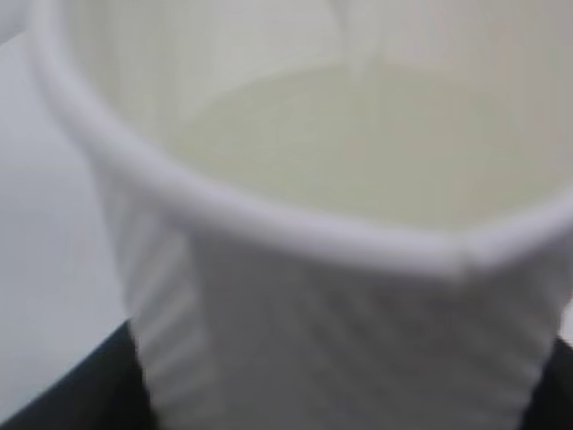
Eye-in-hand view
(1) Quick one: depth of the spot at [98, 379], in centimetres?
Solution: About 9.5 cm from the camera.
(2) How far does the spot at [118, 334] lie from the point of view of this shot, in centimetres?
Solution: The camera is 10.9 cm from the spot at [118, 334].
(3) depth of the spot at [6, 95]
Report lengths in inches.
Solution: Depth: 17.9 in.
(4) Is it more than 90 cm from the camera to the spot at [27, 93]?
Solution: no
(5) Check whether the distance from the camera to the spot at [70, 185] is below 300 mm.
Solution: no
